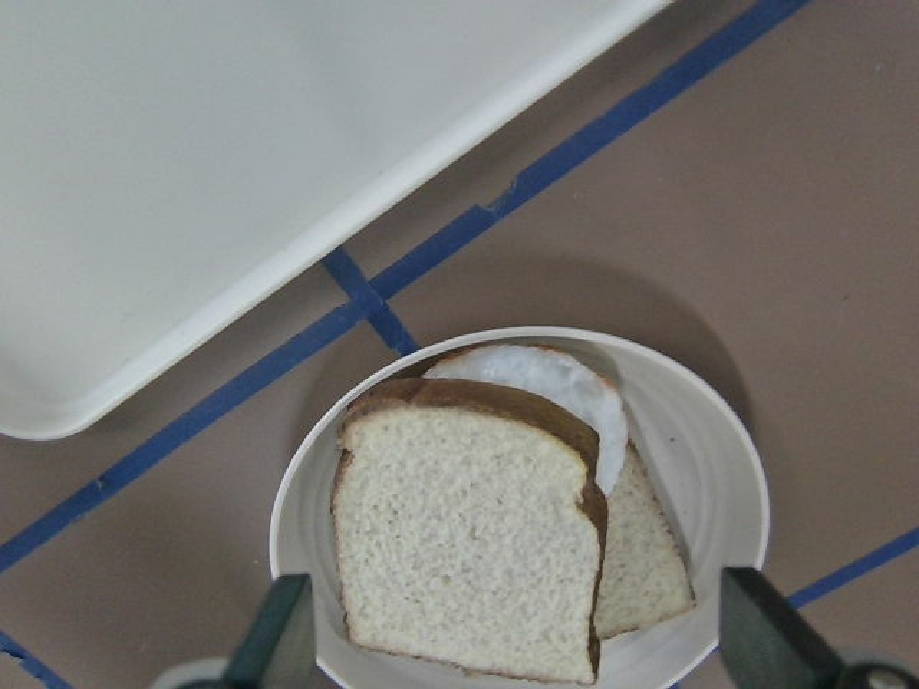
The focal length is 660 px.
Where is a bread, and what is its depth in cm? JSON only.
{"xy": [470, 505], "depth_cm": 23.2}
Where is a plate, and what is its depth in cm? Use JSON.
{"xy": [697, 448], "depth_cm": 27.1}
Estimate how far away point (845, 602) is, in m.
0.32
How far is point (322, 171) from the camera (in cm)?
23.1
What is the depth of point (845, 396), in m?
0.28
